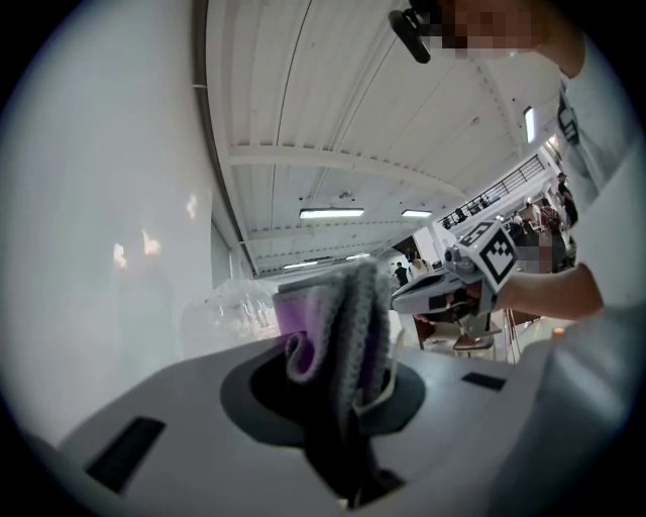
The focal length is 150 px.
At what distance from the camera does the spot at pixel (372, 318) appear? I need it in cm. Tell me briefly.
Maybe 7 cm.
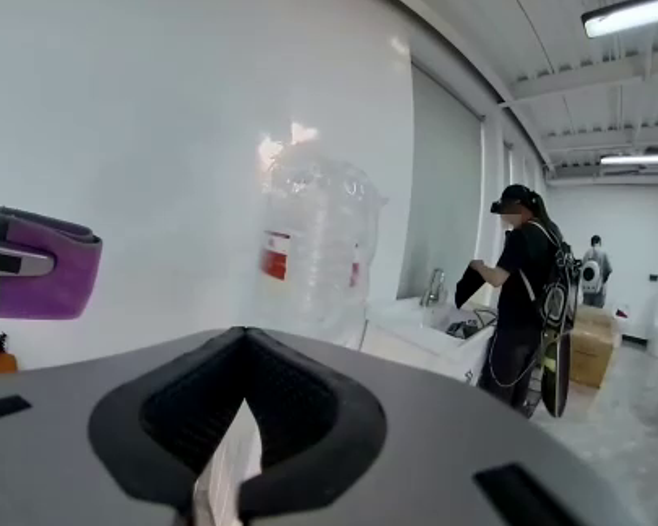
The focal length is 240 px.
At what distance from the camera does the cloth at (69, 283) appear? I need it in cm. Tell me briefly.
Maybe 18 cm.
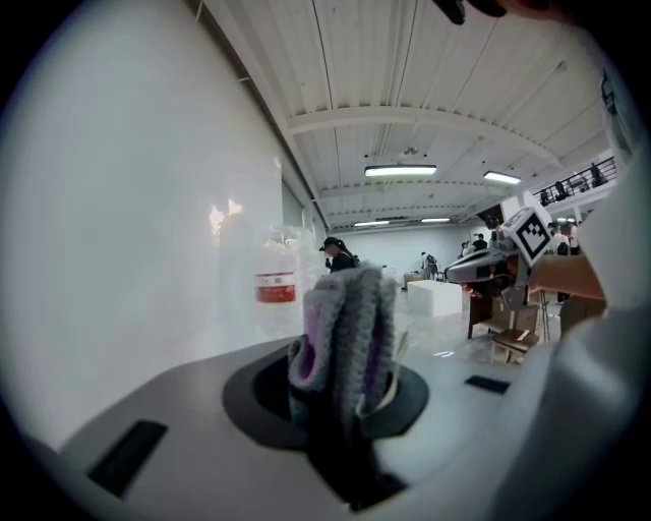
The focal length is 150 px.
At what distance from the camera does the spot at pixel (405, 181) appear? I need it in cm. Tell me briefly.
Maybe 294 cm.
